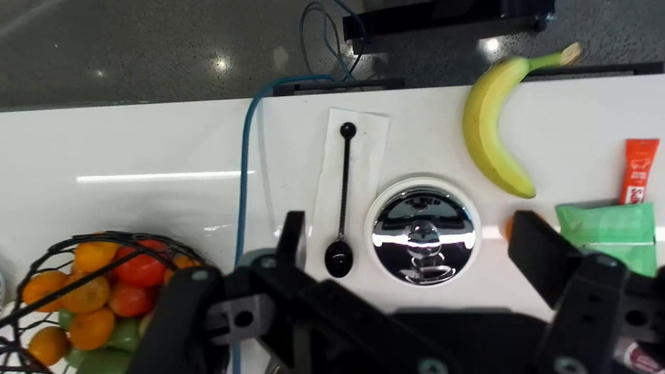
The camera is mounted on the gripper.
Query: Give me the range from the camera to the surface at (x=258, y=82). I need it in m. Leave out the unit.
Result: 1.36
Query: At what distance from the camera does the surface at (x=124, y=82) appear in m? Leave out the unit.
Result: 1.44
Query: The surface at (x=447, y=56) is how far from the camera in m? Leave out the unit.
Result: 1.22
